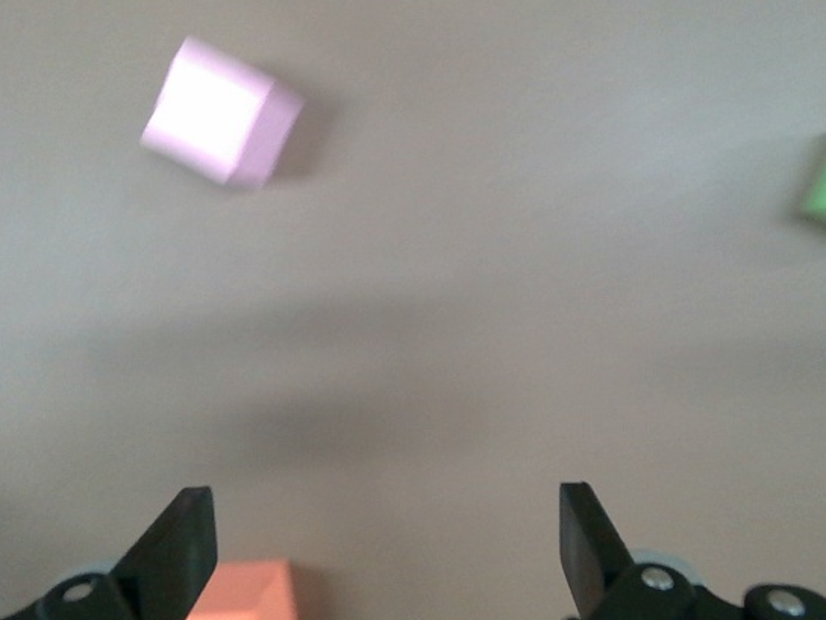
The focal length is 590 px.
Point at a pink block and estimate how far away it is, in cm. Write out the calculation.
Position in the image: (223, 117)
Opposite edges: (162, 88), (281, 148)
Span in pixels = sqrt((281 - 162)**2 + (148 - 88)**2) = 133 px
Real span ~ 8.2 cm
Depth = focal length * real span / span in pixels = 590 * 8.2 / 133 = 36.4 cm
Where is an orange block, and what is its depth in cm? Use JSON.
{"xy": [247, 602], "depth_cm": 40.5}
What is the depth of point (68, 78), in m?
0.440
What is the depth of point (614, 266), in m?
0.408
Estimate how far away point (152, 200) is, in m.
0.440
